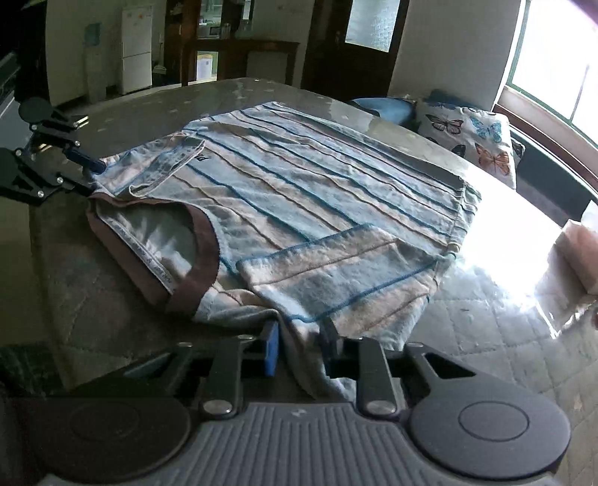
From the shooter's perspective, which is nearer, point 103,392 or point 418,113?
point 103,392

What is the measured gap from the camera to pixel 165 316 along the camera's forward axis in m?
0.164

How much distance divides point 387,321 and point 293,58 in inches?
105.08

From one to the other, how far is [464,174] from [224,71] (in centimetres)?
304.6

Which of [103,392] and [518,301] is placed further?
[518,301]

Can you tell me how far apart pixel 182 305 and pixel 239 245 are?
69mm

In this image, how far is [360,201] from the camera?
0.292 meters

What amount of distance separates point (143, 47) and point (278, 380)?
444.7 cm

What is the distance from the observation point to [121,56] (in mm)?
2415

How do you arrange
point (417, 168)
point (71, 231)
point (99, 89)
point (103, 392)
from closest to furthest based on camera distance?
point (103, 392)
point (71, 231)
point (417, 168)
point (99, 89)

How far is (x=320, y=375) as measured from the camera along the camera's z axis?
126 millimetres

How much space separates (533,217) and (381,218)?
365mm

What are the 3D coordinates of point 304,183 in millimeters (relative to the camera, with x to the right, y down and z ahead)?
(6, -84, 300)

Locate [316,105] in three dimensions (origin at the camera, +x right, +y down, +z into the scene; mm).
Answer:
(39, -352, 561)

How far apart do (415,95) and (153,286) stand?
207.0 centimetres

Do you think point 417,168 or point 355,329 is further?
point 417,168

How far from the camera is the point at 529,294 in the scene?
22.7 centimetres

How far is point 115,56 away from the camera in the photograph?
249.8cm

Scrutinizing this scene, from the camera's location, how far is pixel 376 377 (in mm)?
69

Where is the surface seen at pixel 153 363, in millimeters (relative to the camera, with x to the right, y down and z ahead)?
(-45, 32, 73)

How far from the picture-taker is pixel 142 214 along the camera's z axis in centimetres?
22.0

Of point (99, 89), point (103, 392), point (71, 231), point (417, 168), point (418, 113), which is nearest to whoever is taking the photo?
point (103, 392)

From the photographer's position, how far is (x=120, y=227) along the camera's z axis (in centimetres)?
20.6
